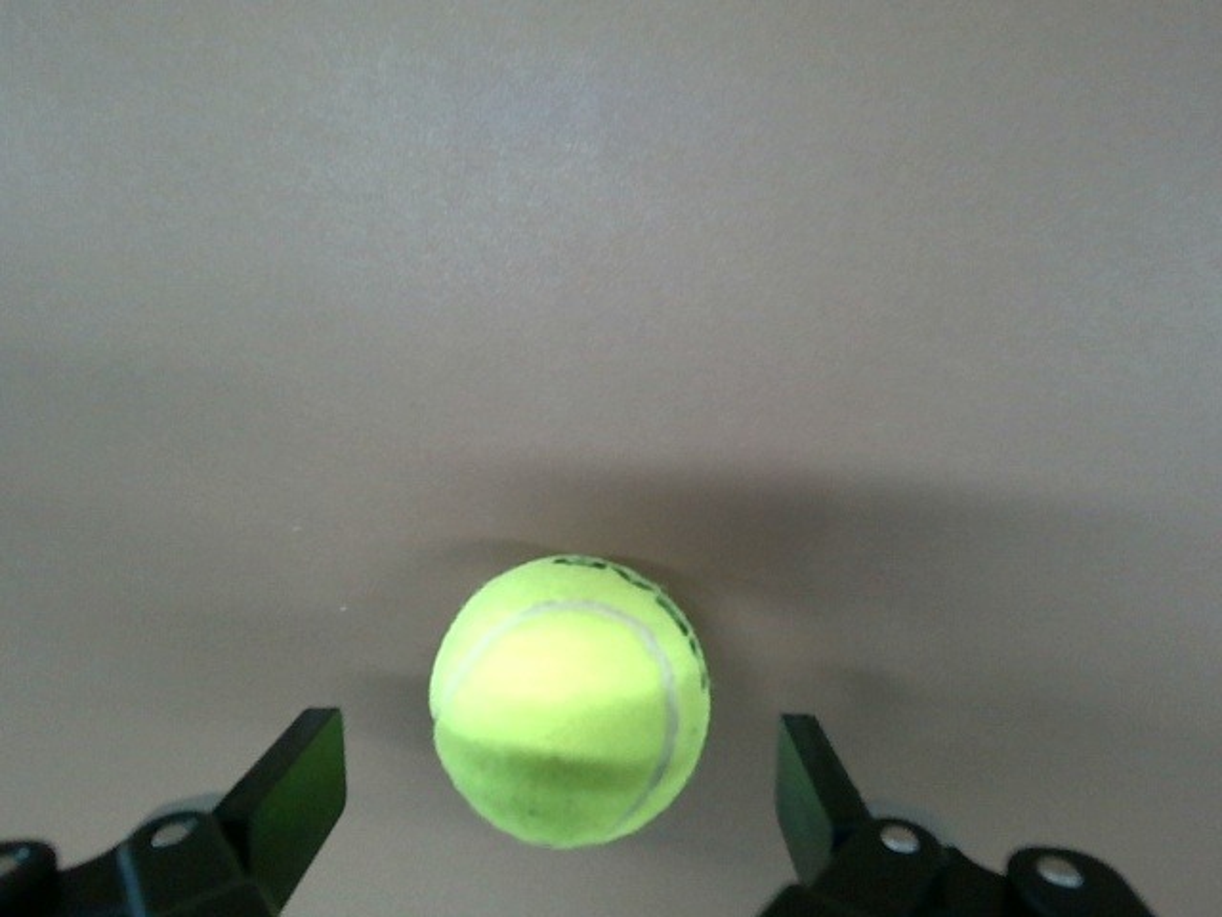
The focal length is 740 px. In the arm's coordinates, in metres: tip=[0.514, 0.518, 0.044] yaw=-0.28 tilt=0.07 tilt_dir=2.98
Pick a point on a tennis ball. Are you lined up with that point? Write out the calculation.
Tennis ball: at (569, 696)
Spot straight below the gripper: (567, 730)
Offset right in the picture ~ 0.001 m
Offset up in the picture ~ 0.009 m
Picture right, in the arm's axes = (cos(yaw), sin(yaw)) = (cos(-0.28), sin(-0.28)) = (0.961, -0.276)
Picture up, in the arm's axes = (-sin(yaw), cos(yaw)) = (0.276, 0.961)
Move = offset right * picture right + offset up * picture up = 0.001 * (0.961, -0.276) + 0.009 * (0.276, 0.961) = (0.003, 0.008) m
Goal = tip + move = (0.514, 0.518) + (0.003, 0.008) = (0.517, 0.526) m
Length of the move = sqrt(0.003**2 + 0.008**2) = 0.009 m
Lined up (within 0.02 m)? 0.009 < 0.02, so yes
